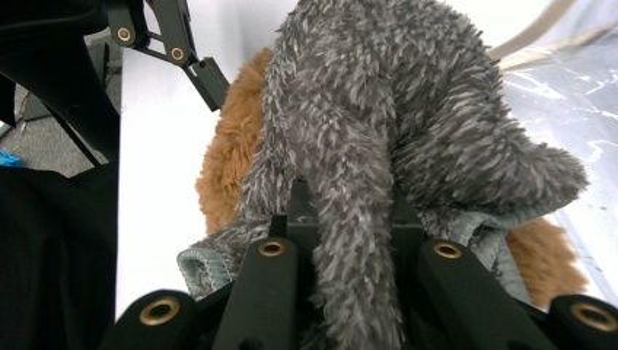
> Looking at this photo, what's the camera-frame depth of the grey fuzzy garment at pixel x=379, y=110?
9cm
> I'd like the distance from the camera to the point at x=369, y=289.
7cm
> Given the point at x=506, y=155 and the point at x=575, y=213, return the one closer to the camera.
the point at x=506, y=155
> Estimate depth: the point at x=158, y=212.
23cm
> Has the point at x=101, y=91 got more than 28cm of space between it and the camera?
yes
